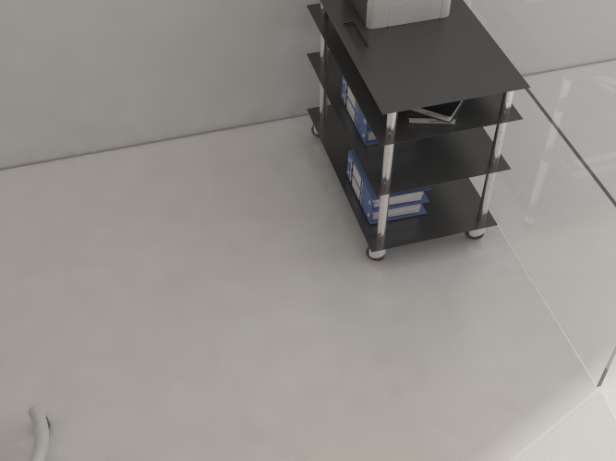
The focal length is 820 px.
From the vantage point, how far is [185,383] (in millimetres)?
3099

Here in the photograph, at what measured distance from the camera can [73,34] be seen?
3531mm

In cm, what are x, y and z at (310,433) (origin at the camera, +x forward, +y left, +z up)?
(295, -1, -73)

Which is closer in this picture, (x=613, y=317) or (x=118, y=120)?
(x=613, y=317)

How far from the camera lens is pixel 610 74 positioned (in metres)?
2.58

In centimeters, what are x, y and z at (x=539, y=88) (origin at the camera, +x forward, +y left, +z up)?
(304, -86, 53)

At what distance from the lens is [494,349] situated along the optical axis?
320 cm

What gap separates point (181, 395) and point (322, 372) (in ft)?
1.76

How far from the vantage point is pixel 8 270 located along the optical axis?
3485 millimetres

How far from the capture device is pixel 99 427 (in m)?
2.97

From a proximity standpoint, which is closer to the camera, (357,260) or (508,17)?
(508,17)

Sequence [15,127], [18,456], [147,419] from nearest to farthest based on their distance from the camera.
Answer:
[18,456] < [147,419] < [15,127]

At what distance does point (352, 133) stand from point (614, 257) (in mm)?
1170

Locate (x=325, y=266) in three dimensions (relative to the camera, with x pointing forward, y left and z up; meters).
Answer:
(3.49, -0.08, -0.16)

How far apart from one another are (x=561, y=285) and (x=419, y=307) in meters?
0.56

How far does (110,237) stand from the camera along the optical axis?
3616 millimetres

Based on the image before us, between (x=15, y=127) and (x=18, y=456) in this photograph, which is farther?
(x=15, y=127)

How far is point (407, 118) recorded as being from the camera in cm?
306

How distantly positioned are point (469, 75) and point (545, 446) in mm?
1370

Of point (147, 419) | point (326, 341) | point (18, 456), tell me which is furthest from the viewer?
point (326, 341)

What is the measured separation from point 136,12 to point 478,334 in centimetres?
198

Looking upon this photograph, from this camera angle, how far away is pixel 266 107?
4.10 m

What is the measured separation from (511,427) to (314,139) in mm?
1754
